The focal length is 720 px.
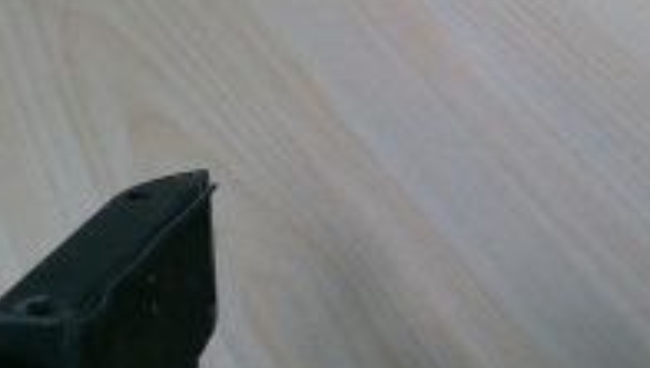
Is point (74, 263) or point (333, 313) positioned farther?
point (333, 313)

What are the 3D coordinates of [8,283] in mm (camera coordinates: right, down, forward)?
(-65, 20, 159)

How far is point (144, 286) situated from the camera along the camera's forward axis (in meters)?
0.076

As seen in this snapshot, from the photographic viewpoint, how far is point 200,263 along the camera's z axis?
0.294 feet

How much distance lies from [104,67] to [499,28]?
0.313ft

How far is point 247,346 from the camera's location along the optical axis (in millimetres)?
140

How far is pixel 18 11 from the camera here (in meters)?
0.198

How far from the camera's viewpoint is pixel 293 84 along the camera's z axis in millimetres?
167

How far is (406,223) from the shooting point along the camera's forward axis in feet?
0.473

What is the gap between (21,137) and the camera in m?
0.177

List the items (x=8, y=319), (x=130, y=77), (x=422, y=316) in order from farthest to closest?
(x=130, y=77) → (x=422, y=316) → (x=8, y=319)

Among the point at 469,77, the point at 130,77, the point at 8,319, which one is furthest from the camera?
the point at 130,77

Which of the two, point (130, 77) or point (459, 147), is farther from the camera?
point (130, 77)

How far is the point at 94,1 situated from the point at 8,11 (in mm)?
24

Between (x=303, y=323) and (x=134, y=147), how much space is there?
0.059 m

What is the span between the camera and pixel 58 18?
193 mm

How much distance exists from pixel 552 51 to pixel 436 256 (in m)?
0.055

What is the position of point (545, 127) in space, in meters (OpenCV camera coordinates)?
(0.046, -0.012, 0.147)

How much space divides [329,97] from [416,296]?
0.051m

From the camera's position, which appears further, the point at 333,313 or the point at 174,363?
the point at 333,313

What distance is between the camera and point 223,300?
146mm

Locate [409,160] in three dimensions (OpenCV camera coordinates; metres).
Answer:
(0.018, -0.005, 0.151)

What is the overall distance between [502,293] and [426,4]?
0.073 m
